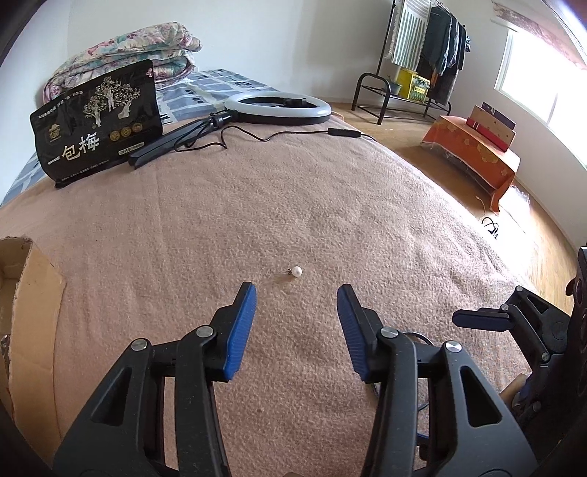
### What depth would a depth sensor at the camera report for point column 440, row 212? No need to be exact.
284 mm

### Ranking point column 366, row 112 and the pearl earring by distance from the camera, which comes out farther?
Point column 366, row 112

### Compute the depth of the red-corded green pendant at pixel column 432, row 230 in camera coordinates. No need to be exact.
I don't see the red-corded green pendant anywhere in the frame.

